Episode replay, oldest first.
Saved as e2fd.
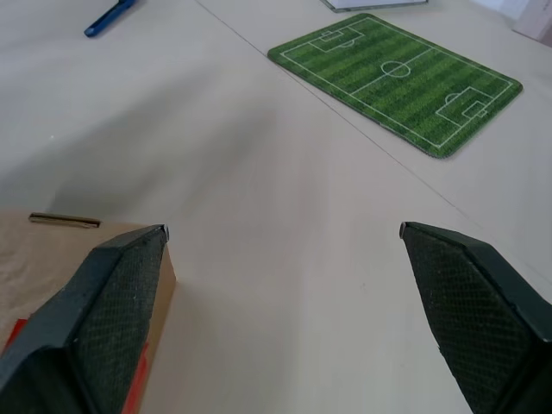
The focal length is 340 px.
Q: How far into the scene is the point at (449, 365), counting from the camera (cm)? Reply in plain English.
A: Its depth is about 7.7 cm.
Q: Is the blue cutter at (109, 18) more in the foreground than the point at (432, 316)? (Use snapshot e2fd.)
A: No
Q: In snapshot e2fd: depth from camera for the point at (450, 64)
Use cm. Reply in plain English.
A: Roughly 36.8 cm from the viewpoint.
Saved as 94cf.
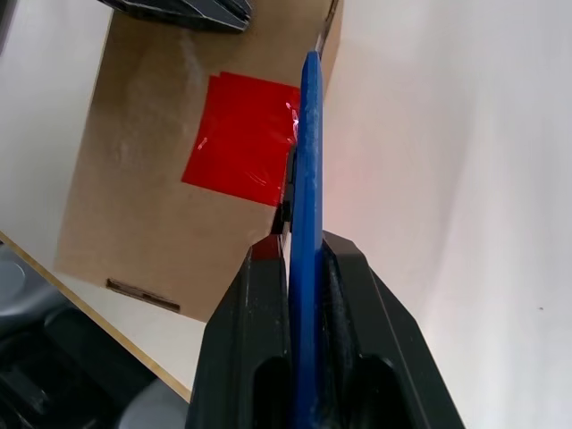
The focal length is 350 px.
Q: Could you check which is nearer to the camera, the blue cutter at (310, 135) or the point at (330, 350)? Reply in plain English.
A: Should be the point at (330, 350).
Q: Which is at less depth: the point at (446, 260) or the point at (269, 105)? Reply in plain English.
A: That's the point at (269, 105).
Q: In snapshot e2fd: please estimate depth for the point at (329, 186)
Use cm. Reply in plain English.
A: It's roughly 25.5 cm from the lens.
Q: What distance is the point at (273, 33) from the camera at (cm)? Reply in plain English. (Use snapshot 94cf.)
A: Looks like 12.5 cm.
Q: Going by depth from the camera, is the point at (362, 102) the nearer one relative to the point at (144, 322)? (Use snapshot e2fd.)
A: No
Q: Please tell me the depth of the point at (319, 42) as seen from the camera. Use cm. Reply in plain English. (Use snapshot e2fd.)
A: Maybe 40.2 cm.
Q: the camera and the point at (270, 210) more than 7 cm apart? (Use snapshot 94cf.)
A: Yes
